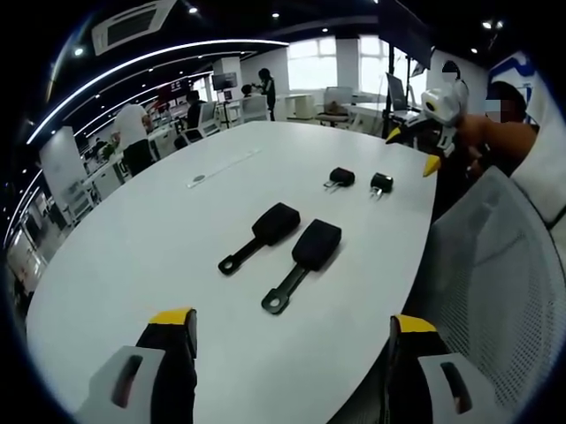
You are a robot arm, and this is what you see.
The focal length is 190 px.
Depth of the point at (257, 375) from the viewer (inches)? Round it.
It's roughly 6 inches from the lens.

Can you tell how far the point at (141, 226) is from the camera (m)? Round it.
I'd say 0.36 meters.

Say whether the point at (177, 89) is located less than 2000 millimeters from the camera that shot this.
no

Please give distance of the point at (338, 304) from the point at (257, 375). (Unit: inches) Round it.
approx 5 inches

